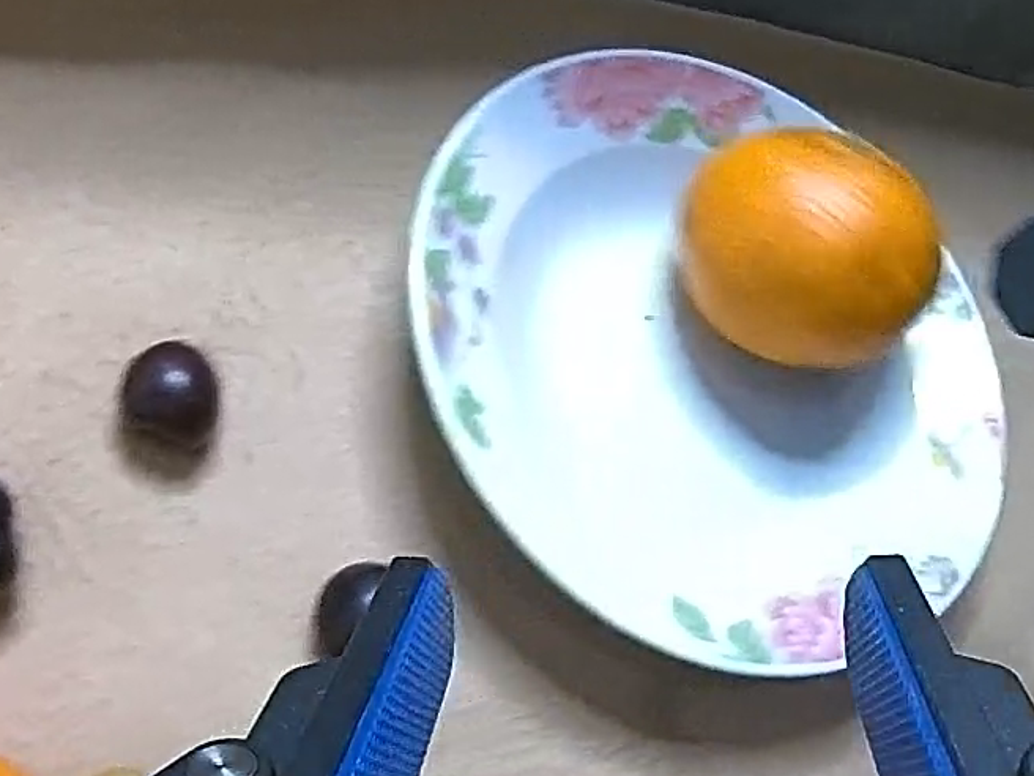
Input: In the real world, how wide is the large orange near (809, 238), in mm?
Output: 68 mm
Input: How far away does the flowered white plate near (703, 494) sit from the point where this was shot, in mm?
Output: 248 mm
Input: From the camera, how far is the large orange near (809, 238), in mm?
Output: 236 mm
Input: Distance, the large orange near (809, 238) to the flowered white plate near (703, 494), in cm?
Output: 7.1 cm
